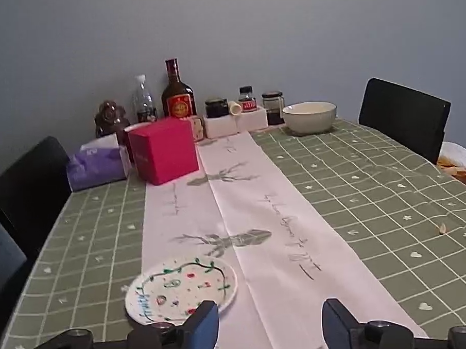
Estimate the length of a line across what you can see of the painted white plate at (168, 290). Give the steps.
True span ≈ 14.5 cm
Edge pixels: (125, 306), (235, 273)
Span in the image = √((235 - 125)² + (306 - 273)²) = 115 px
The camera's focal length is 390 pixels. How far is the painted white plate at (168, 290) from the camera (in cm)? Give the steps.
Depth = focal length · true span / span in the image = 390 · 14.5 / 115 = 49.2 cm
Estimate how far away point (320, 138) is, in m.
0.950
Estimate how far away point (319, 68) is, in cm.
117.9
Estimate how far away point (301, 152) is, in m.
0.890
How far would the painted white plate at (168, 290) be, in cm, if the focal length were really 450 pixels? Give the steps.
Depth = focal length · true span / span in the image = 450 · 14.5 / 115 = 56.7 cm
